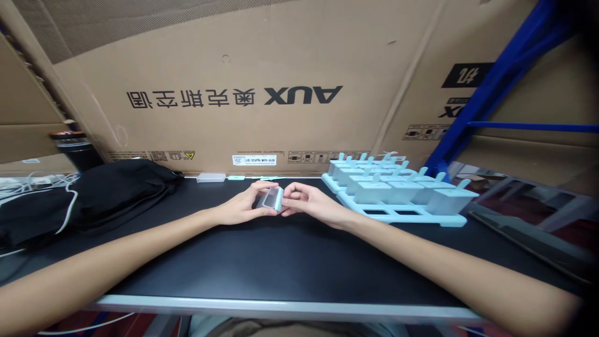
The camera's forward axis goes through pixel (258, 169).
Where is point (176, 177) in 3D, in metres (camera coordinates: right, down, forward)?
(-0.253, 0.034, 0.457)

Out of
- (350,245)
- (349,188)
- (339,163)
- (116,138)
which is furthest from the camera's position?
(116,138)

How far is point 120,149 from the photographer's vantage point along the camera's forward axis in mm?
502

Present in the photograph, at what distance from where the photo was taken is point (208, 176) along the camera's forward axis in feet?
1.653

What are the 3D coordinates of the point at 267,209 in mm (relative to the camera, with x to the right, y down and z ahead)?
(17, 99, 275)

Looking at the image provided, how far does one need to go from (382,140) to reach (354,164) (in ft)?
0.548

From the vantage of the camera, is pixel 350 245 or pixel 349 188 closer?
pixel 350 245

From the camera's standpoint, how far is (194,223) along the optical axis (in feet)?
0.834

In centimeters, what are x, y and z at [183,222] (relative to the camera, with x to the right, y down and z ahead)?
(-13.0, 12.2, 25.5)

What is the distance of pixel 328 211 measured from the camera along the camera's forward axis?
235 mm

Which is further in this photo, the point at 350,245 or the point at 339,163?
the point at 339,163

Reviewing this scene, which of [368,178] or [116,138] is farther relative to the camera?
[116,138]

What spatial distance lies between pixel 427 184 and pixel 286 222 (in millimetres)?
314

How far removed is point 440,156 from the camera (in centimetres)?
45.3

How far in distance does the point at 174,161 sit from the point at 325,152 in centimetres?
50.9

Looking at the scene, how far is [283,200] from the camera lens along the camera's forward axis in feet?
0.930

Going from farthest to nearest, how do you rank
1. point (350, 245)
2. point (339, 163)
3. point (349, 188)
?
point (339, 163) > point (349, 188) > point (350, 245)

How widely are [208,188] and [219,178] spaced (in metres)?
0.056

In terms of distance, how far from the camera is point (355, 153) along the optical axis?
1.528 ft

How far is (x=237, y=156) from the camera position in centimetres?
49.0

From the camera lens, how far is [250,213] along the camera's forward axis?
0.907ft

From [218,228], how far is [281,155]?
32.3 centimetres

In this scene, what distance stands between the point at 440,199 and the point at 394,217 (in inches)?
3.76
